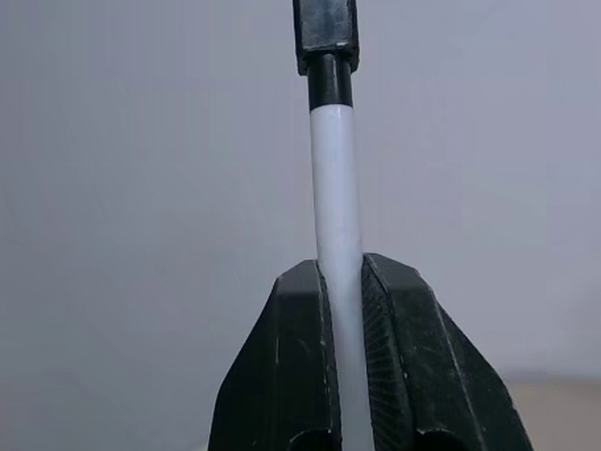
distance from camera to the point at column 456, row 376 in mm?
Approximately 63 mm.

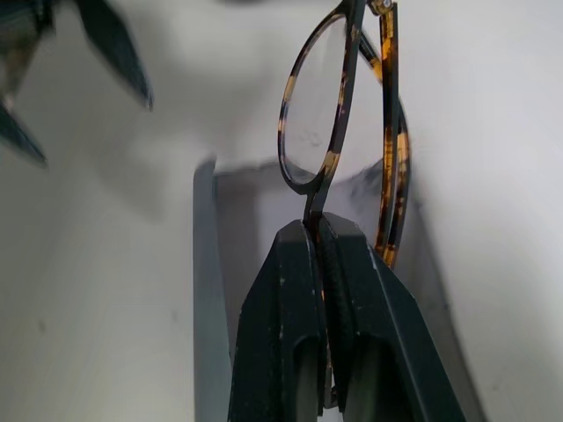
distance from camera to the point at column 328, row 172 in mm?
Approximately 94 mm.

